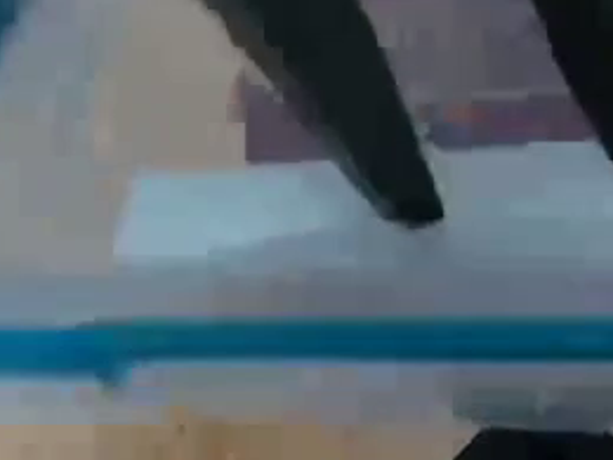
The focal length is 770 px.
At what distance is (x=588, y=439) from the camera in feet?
0.27

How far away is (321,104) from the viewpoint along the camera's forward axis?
11.1cm

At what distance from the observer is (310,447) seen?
6.15 inches

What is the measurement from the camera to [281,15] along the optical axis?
10.8cm

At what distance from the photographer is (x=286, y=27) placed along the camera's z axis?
10.9cm
